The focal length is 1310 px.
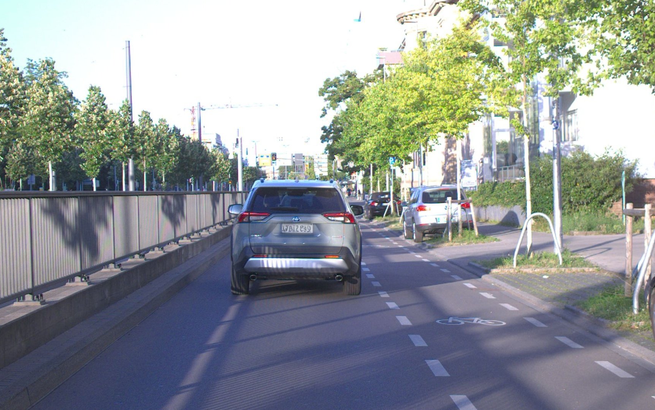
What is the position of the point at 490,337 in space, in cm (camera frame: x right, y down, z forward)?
(169, 136, 1354)

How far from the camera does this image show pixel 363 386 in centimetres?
1015

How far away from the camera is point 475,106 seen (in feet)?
115

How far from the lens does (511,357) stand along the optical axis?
12054 millimetres

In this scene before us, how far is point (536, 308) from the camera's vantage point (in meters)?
17.0

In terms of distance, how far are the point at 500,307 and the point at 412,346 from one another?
4.43m

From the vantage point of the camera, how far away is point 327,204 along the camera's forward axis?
59.2ft

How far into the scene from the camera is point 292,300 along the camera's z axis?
17.8 metres

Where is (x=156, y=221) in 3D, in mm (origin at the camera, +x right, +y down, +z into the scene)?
(-2615, 244, 19963)

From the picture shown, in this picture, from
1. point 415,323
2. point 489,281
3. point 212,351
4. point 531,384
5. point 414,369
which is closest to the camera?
point 531,384

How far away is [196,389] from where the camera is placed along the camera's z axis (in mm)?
9839

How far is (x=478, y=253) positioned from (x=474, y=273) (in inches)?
260

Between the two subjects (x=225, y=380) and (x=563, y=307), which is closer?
(x=225, y=380)

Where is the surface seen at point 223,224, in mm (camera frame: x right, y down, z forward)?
(-2677, 494, 33564)

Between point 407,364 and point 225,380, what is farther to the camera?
point 407,364

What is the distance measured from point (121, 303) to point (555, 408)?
23.1 ft

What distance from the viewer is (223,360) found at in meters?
11.5

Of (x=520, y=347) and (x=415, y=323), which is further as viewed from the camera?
(x=415, y=323)

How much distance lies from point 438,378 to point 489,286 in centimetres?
1074

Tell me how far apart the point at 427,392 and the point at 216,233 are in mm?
21326

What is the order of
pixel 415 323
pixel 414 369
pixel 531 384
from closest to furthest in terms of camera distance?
pixel 531 384 < pixel 414 369 < pixel 415 323

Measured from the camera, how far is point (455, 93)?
34.9 meters

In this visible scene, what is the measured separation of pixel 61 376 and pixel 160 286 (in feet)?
27.0
